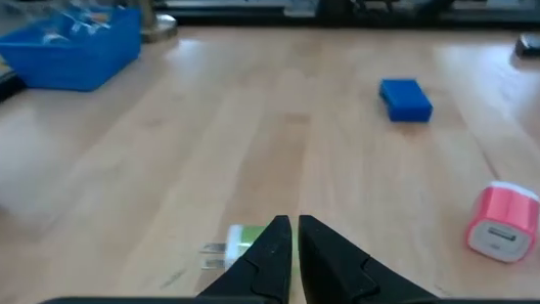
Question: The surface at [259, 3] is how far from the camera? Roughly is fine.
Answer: 61 cm

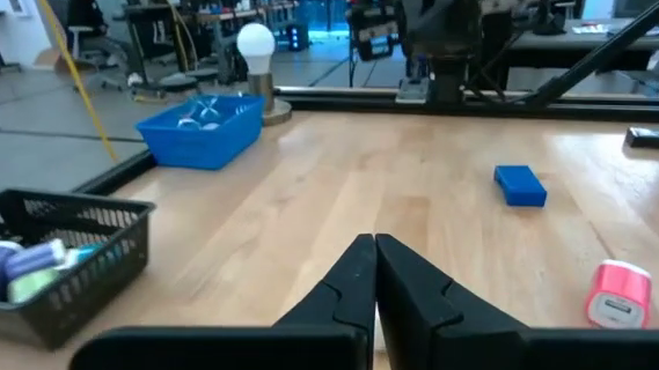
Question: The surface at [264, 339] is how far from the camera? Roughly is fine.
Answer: 4 cm

